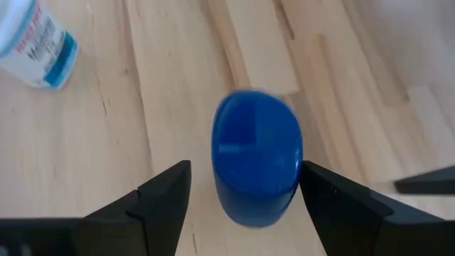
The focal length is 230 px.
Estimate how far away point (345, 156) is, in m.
0.190
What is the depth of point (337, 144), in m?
0.192
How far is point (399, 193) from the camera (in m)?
0.184
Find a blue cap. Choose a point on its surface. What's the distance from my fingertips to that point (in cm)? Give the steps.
Where the fingertips would meet: at (249, 168), depth ≈ 10.9 cm
Blue cap: at (257, 134), depth ≈ 9.7 cm
Ahead = object depth − fingertip depth = 9.7 − 10.9 = -1.2 cm
Right of the fingertips ≈ 0.2 cm
Down from the fingertips ≈ -1.6 cm
Total distance = √(ahead² + right² + down²) = √((-1.2)² + 0.2² + (-1.6)²) = 2.0 cm
